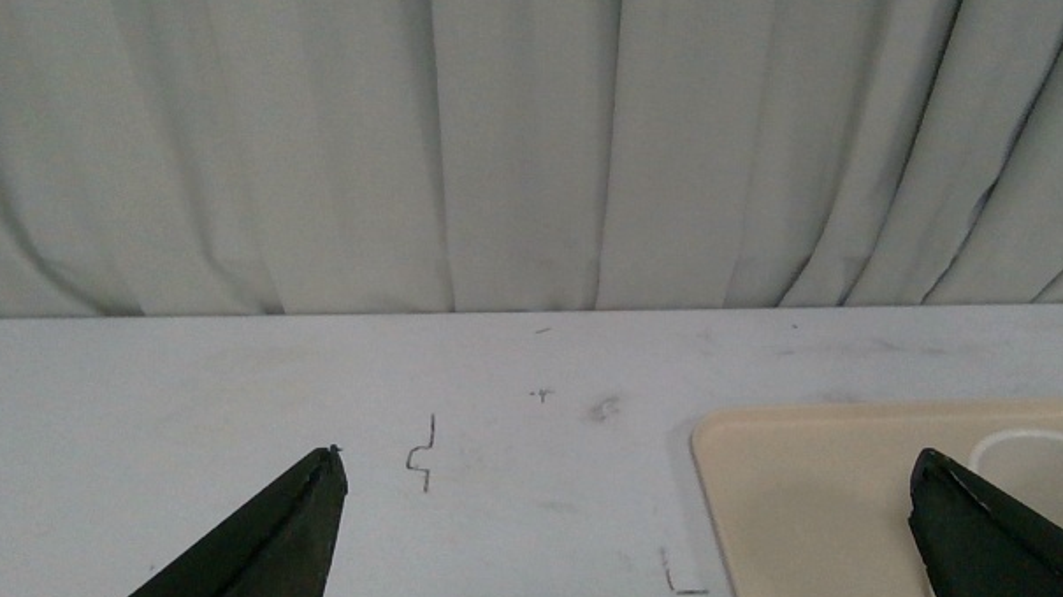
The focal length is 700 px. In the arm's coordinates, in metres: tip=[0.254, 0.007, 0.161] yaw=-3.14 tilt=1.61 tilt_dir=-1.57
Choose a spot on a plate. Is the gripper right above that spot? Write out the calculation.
Plate: pixel (814, 513)
Where the gripper would land: below the picture
Offset right in the picture ≈ 0.152 m
Offset up in the picture ≈ 0.222 m
Picture right, in the arm's axes = (cos(yaw), sin(yaw)) = (cos(-3.14), sin(-3.14)) = (-1.000, -0.002)
Picture up, in the arm's axes = (-sin(yaw), cos(yaw)) = (0.002, -1.000)
Move = offset right * picture right + offset up * picture up = 0.152 * (-1.000, -0.002) + 0.222 * (0.002, -1.000) = (-0.152, -0.222) m
Goal = tip + move = (0.254, 0.007) + (-0.152, -0.222) = (0.102, -0.215) m
Length of the move = sqrt((-0.152)^2 + (-0.222)^2) = 0.269 m
Lined up (within 0.02 m)? 0.269 >= 0.02, so no
